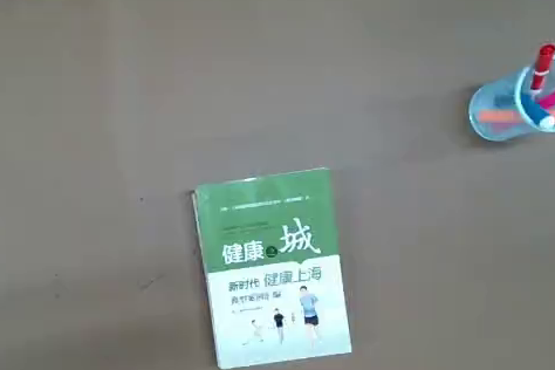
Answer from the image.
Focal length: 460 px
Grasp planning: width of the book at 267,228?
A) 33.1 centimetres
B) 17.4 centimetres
B

